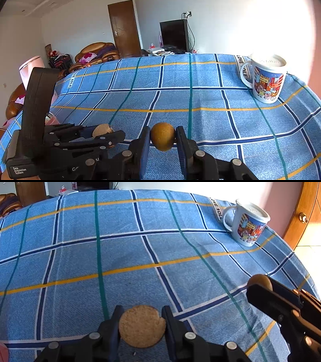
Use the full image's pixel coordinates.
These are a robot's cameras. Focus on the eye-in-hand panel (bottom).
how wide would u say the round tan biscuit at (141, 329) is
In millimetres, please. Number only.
33
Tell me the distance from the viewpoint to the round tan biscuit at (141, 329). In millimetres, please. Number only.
90
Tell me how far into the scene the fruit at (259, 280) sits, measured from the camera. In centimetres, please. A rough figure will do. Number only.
9
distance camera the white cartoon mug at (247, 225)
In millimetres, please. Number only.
235
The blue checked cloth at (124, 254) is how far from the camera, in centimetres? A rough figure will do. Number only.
20
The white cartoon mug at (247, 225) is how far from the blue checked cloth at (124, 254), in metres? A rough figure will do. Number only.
0.28
